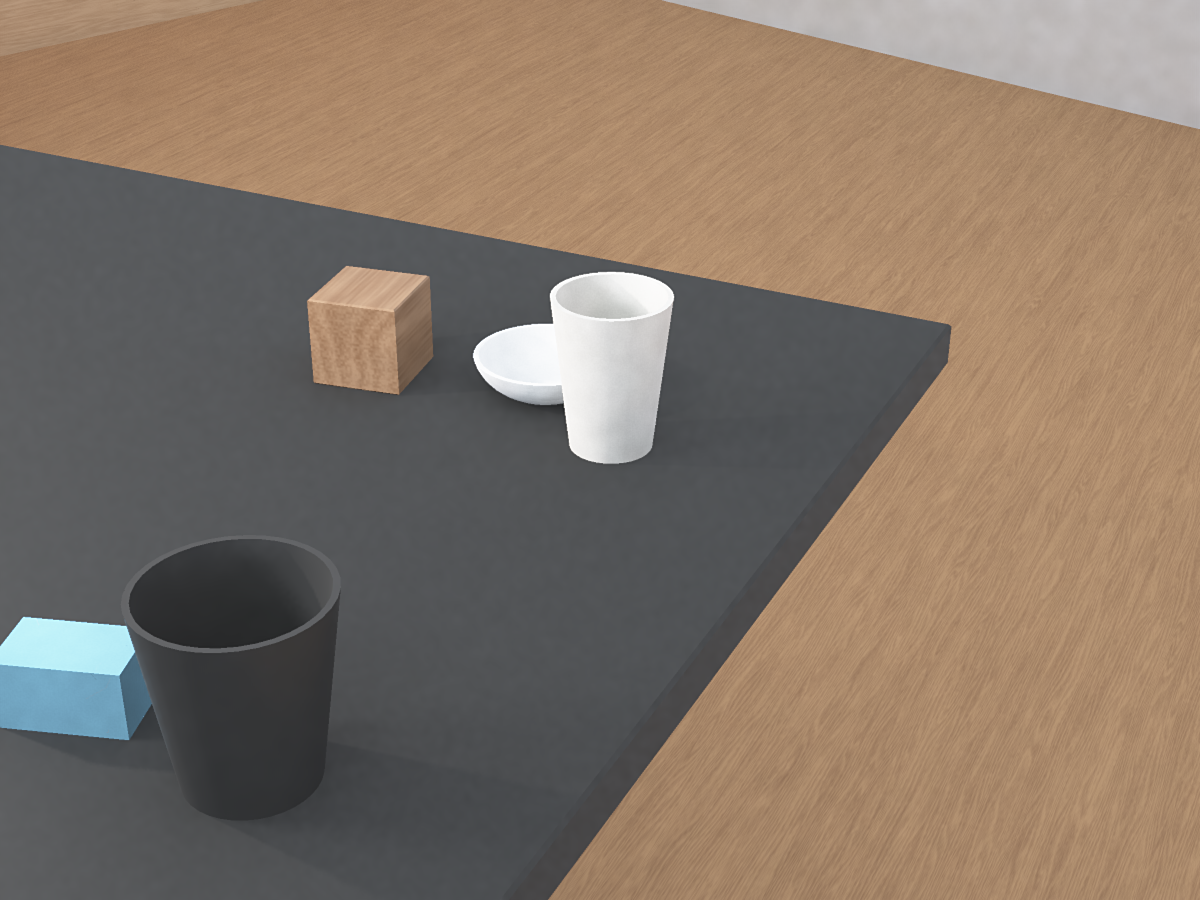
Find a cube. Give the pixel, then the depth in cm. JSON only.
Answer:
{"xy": [371, 329], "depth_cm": 102.8}

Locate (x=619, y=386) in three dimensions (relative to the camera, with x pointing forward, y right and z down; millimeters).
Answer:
(943, 10, -34)

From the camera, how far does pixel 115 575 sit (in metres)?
0.869

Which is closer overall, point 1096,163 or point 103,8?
point 1096,163

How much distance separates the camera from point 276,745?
68.9 centimetres

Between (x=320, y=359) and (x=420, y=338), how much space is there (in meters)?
0.062

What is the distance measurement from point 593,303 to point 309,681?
359 mm

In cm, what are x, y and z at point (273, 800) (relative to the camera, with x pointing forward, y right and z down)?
(70.5, -13.1, 14.0)

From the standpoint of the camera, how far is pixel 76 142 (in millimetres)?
3804

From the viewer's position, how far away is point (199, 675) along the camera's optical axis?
2.168ft

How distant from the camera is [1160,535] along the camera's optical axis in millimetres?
2368

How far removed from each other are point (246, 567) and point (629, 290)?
0.327 meters

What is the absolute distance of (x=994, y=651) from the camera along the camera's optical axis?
2128 mm

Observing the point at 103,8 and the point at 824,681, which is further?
the point at 103,8

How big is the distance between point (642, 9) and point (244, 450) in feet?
13.229

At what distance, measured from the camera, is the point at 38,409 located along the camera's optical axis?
3.370 ft

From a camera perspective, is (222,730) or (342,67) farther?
(342,67)

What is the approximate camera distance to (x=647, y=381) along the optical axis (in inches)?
37.39
